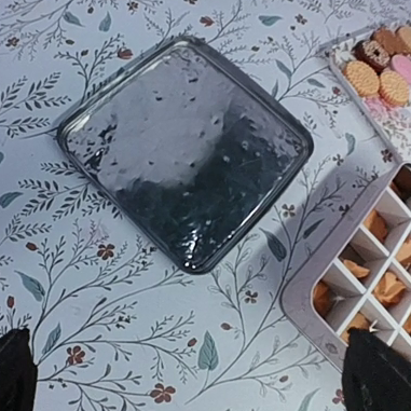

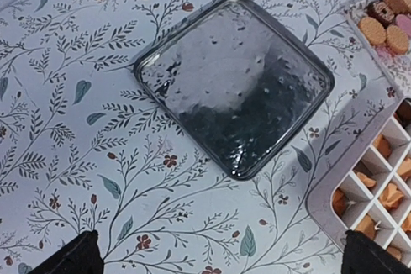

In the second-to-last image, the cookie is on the right.
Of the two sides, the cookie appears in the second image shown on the right.
